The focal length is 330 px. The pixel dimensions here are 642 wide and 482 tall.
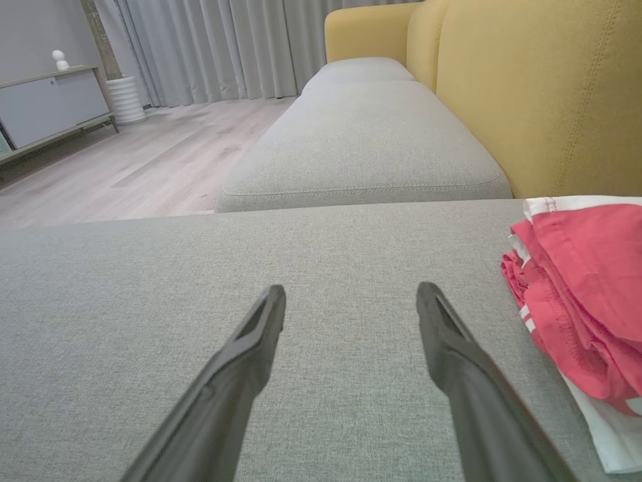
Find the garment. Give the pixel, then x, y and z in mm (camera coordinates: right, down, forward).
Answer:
(640, 307), at (167, 34, 154)

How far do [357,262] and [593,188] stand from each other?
1.418ft

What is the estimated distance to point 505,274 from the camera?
0.270 meters

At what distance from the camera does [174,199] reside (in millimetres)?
1507

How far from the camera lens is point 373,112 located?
0.885m

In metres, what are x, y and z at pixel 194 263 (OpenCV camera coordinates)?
(-0.125, 0.023, 0.338)

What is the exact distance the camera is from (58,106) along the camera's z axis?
2276mm

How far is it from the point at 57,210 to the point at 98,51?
2.023 metres

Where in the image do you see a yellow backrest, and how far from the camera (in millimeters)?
[586, 86], 431 millimeters

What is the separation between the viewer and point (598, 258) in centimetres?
18.0

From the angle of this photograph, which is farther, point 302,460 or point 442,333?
point 302,460

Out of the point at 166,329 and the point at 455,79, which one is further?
the point at 455,79

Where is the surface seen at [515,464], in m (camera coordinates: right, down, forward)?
(0.033, 0.038, 0.049)

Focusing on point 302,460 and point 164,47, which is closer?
point 302,460

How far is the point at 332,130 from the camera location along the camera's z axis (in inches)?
30.03

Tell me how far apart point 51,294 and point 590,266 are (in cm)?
43.8

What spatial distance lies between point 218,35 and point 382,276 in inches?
148.11

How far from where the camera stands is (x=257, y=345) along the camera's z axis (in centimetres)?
8.5

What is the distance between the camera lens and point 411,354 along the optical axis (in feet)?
0.703
